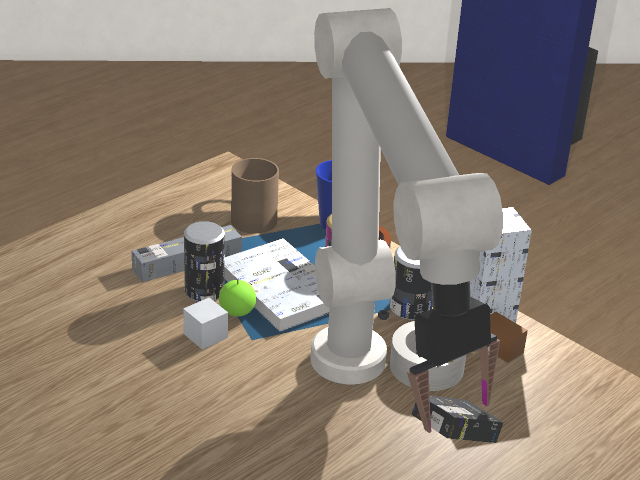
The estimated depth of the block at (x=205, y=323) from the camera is 6.2 feet.
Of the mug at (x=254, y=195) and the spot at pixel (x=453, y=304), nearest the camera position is the spot at pixel (x=453, y=304).
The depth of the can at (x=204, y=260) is 6.5 feet.
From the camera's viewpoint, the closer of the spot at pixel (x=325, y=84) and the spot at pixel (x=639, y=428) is the spot at pixel (x=639, y=428).
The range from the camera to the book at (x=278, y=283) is 6.7 feet.
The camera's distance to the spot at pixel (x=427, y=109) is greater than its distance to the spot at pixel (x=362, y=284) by 8.9 feet.
